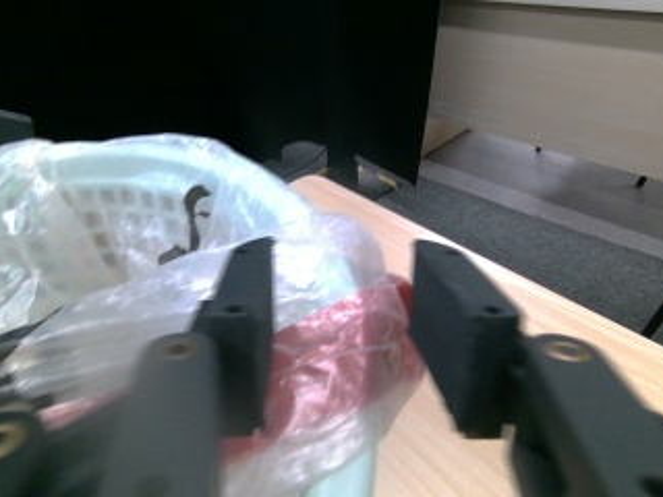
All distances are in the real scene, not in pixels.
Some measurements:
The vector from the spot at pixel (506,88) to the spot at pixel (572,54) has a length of 0.2 m.
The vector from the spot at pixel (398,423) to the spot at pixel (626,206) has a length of 1.6 m.
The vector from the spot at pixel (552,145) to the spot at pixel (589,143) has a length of 0.1 m.
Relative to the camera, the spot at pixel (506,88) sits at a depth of 1.5 m.
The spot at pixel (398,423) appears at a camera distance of 0.4 m.
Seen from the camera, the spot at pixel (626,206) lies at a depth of 1.6 m.
